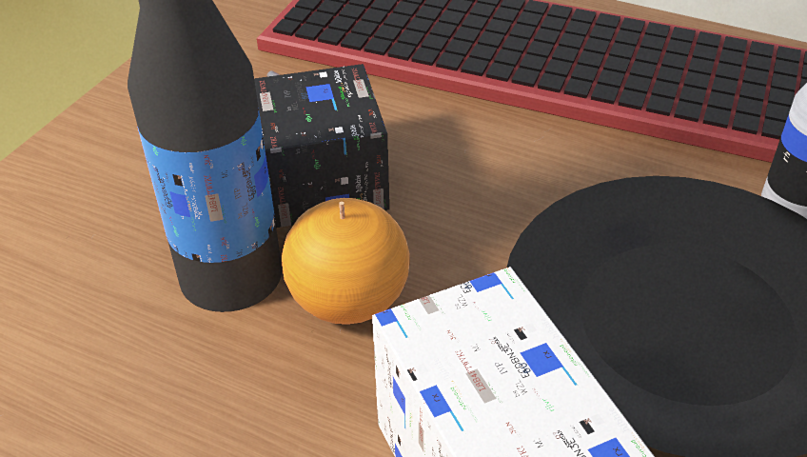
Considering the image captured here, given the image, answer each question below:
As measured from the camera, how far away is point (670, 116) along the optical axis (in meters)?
0.621

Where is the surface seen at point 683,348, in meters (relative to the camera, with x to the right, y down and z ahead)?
(0.149, 0.064, 0.489)

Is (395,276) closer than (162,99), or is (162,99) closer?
(162,99)

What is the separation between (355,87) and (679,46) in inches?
10.35

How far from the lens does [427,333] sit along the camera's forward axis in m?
0.395

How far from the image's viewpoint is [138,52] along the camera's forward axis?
16.51 inches

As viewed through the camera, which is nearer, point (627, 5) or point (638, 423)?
point (638, 423)

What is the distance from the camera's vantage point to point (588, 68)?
659 mm

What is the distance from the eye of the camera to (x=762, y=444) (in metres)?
0.431

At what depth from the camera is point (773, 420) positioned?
448 mm

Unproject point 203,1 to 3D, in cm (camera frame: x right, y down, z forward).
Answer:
(-8.9, -10.1, 40.8)

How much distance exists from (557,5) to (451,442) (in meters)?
0.460

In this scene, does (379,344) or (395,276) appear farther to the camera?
(395,276)

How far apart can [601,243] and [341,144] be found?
0.538ft

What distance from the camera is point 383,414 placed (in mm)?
442

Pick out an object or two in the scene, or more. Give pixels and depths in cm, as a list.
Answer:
- keyboard [561, 64]: 66.3 cm

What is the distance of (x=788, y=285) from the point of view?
518 mm

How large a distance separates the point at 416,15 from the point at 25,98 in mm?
1496
